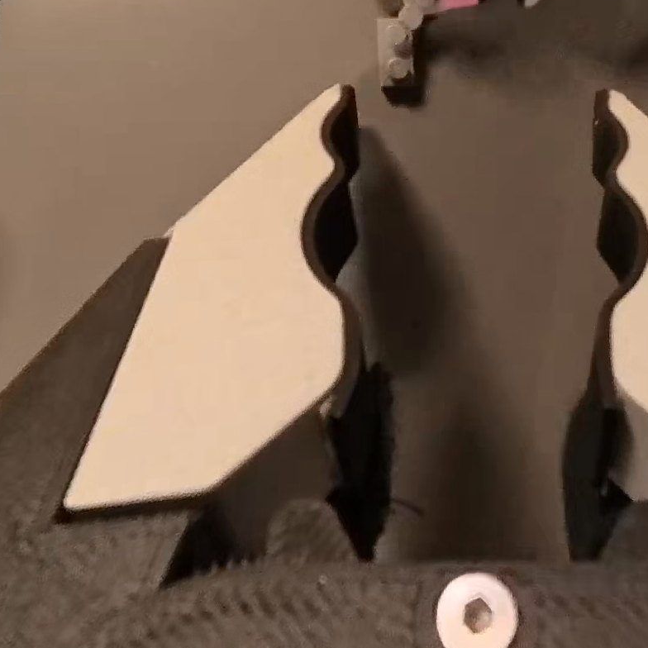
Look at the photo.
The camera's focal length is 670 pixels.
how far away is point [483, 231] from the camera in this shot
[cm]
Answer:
Around 15.1 cm
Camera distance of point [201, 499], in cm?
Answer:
Around 7.1 cm
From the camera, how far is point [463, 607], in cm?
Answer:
Around 5.7 cm
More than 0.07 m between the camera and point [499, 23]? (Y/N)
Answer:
Y
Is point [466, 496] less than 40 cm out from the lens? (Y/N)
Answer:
Y
